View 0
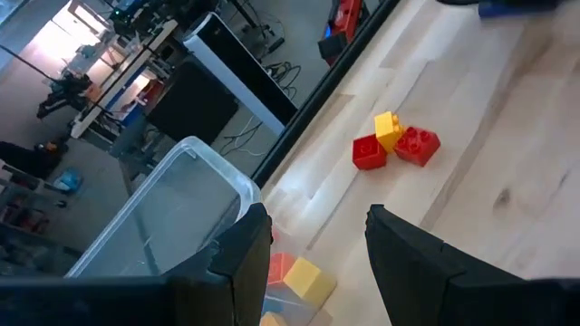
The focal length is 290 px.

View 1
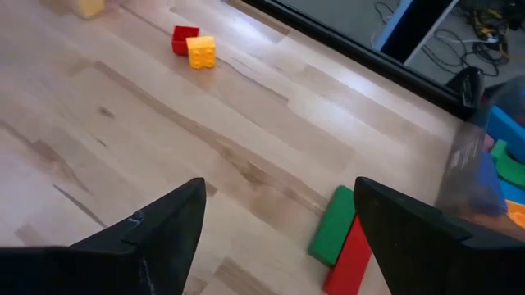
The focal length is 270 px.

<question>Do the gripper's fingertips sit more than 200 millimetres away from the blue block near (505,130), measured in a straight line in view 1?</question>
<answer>Yes</answer>
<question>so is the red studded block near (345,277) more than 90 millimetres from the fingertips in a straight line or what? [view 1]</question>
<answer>Yes</answer>
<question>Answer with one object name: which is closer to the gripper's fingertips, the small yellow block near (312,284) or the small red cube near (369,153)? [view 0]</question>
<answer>The small yellow block</answer>
